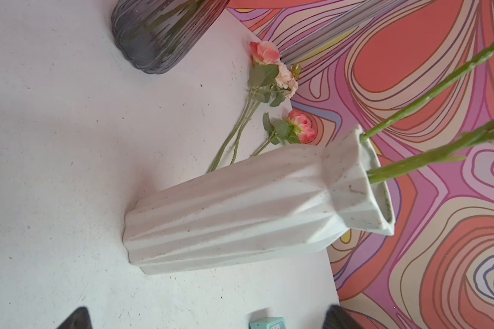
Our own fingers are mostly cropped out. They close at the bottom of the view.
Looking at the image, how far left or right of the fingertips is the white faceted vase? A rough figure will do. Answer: The left/right displacement of the white faceted vase relative to the tool tip is 5 centimeters to the right.
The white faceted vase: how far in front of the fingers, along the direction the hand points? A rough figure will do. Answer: Looking down the gripper's axis, the fingertips are behind the white faceted vase by 10 centimeters.
